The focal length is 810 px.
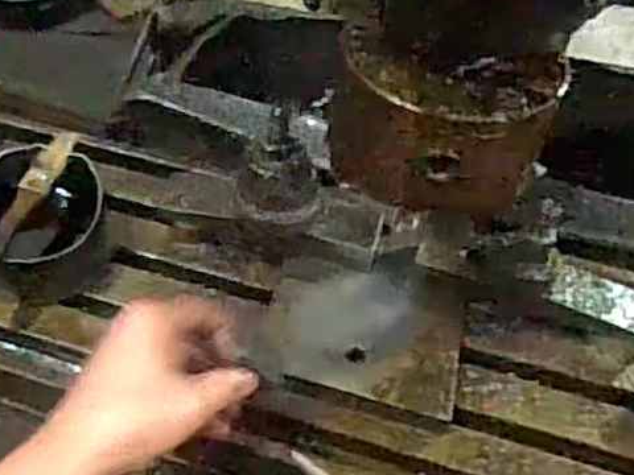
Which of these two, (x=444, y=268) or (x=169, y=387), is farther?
(x=444, y=268)

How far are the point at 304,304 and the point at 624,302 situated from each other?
0.701 ft

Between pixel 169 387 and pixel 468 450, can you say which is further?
pixel 468 450

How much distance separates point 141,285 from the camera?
60.0 cm

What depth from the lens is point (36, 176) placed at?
565 millimetres

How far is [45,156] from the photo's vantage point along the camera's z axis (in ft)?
1.882

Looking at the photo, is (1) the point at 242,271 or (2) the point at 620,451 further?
(1) the point at 242,271

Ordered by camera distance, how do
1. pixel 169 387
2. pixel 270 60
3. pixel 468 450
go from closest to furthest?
pixel 169 387 → pixel 468 450 → pixel 270 60

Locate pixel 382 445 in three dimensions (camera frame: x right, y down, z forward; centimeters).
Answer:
(4.0, 13.2, 53.3)

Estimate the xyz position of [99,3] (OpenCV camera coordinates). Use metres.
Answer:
(-0.429, -0.465, 1.535)

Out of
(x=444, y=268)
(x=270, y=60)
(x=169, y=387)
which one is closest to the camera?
(x=169, y=387)

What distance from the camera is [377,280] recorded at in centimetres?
58.9

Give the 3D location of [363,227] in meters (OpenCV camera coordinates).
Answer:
(0.032, -0.007, 0.587)

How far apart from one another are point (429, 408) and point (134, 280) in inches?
9.13

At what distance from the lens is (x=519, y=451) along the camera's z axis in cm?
53.8

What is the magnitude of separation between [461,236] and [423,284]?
1.69 inches

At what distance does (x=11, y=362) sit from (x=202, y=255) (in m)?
0.162

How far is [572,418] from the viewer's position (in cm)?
56.0

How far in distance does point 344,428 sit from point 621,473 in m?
0.174

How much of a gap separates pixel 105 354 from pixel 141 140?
35.3 centimetres

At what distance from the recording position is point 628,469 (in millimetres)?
548

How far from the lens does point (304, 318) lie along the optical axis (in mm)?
567

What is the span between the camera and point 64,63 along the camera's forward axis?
1.489 m
